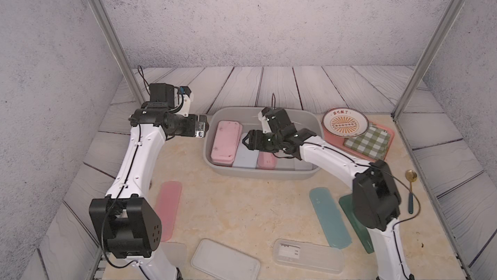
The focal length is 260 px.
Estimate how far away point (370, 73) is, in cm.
111.0
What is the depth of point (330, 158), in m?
0.621
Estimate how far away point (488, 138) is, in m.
0.776
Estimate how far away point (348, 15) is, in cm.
92.3
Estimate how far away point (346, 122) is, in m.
1.191
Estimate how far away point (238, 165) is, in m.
1.018
